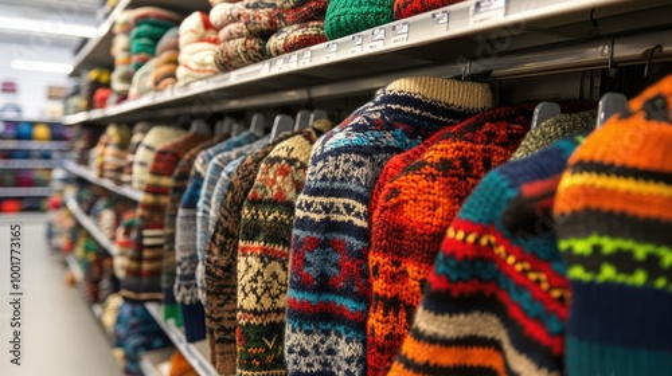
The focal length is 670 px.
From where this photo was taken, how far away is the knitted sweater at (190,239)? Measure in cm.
225
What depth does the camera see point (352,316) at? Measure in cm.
150
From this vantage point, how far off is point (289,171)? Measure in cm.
171
